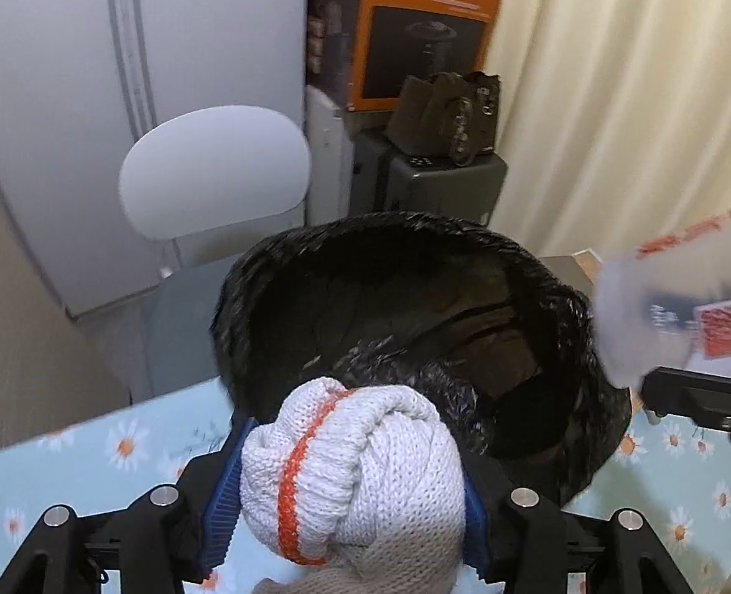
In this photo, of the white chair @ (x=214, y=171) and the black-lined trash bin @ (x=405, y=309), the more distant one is the white chair.
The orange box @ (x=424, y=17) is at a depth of 30.5 inches.
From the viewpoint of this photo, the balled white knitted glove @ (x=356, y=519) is 2.9 inches away.
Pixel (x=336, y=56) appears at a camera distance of 34.7 inches.
